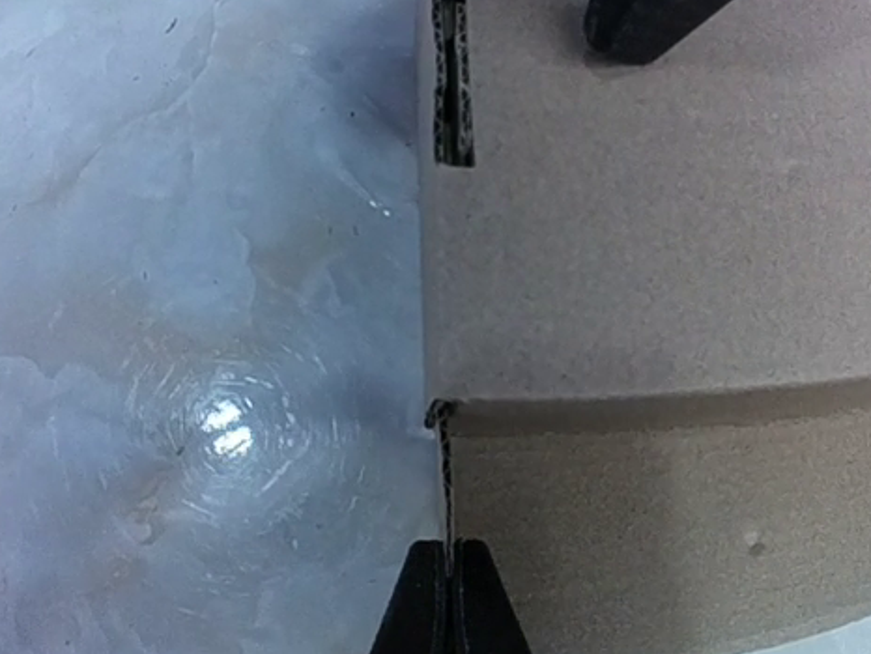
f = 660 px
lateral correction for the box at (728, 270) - right
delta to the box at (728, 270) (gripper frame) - right: 3.9 cm / up: 4.6 cm / forward: 1.2 cm
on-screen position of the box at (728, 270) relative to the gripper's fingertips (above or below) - above
